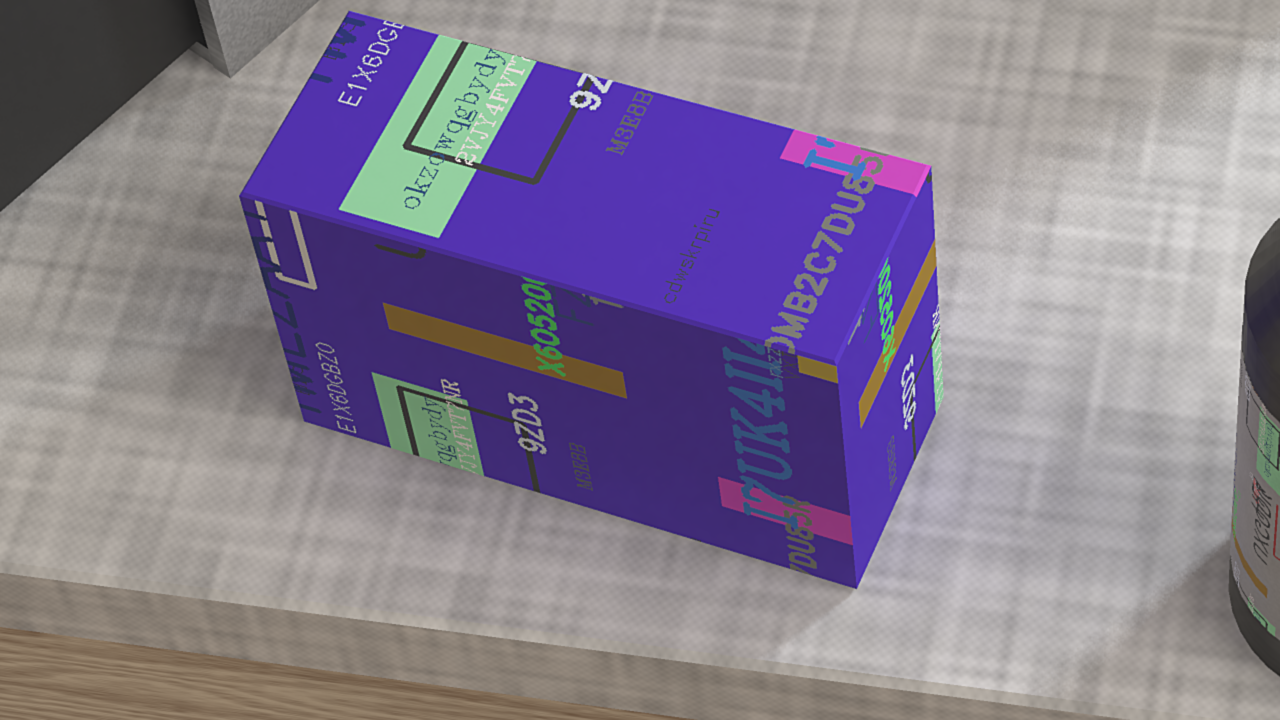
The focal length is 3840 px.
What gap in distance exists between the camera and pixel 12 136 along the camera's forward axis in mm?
959

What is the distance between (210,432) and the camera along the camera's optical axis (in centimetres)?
93.2

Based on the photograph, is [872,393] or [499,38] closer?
[872,393]

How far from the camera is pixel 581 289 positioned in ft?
2.73

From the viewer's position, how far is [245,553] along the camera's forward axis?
2.986ft

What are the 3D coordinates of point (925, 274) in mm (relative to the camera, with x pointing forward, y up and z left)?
(867, 19, -65)

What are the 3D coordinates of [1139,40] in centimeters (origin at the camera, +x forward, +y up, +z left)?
(97.7, 8.1, -12.7)

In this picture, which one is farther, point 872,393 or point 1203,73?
point 1203,73

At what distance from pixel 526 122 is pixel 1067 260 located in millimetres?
153

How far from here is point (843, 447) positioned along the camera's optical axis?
2.757ft

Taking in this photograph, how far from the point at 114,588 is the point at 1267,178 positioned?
29.9 centimetres

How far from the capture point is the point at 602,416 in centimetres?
87.1

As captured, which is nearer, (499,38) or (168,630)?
(168,630)

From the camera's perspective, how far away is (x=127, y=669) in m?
2.02

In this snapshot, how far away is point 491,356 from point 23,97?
160mm

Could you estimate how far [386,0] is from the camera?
100.9 cm

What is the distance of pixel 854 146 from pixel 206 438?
0.18 meters
